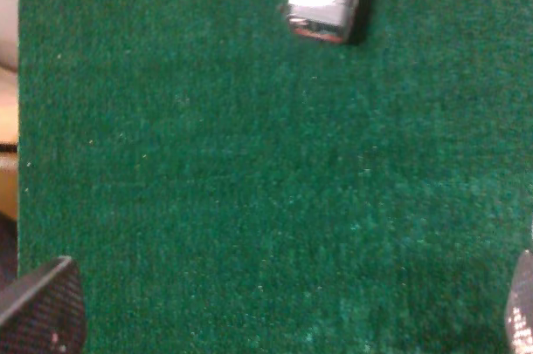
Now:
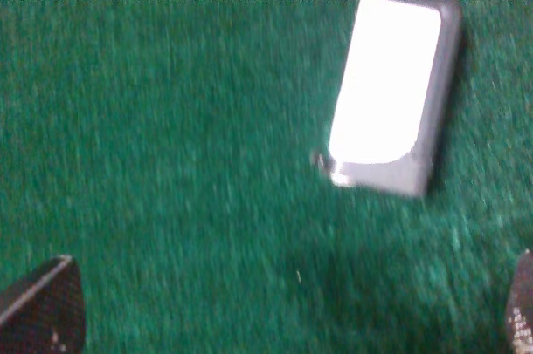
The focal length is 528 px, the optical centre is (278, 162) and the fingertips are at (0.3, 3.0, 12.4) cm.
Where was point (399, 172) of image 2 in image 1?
[332, 12]
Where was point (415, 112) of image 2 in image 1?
out of view
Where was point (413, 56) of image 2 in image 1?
out of view
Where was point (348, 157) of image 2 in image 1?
[300, 3]
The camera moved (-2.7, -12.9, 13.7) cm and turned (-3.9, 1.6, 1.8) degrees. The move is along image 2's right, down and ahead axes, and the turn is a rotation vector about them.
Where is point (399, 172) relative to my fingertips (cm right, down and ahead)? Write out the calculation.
Same point in image 1: (332, 12)
Lens distortion: small
Without the rotation = (332, 12) rotated by (3.9, -1.6, -1.8) degrees = (313, -29)
Disparity in y = -29 - 172 = -201 px
Pixels from centre = -29 - 162 = -191 px
Depth = (focal length * move down - pixels from centre * move ahead) / disparity = (528 * (-12.9) - (-191) * 13.7) / (-201) = (-6811.2 - (-2616.7)) / (-201) = -4194.5 / (-201) = 20.9 cm
Right of the camera = (x - centre x) * depth / focal length = (399 - 278) * 20.9 / 528 = 4.8 cm
Down from the camera = (y - centre y) * depth / focal length = (172 - 162) * 20.9 / 528 = 0.4 cm
Offset = (right, down, depth) - fingertips = (4.8, 0.4, 20.9) - (0.3, 3.0, 12.4) = (4.5, -2.6, 8.5) cm
Would the fingertips close on that exact spot? no
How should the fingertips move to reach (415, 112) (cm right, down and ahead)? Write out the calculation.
Same point in image 1: out of view, so can't triangulate
Depth ~ 20.7 cm
Right of the camera = (x - centre x) * depth / focal length = (415 - 278) * 20.7 / 528 = 5.4 cm
Down from the camera = (y - centre y) * depth / focal length = (112 - 162) * 20.7 / 528 = -2.0 cm
Offset = (right, down, depth) - fingertips = (5.4, -2.0, 20.7) - (0.3, 3.0, 12.4) = (5.1, -5.0, 8.3) cm
Would the fingertips close on that exact spot? no
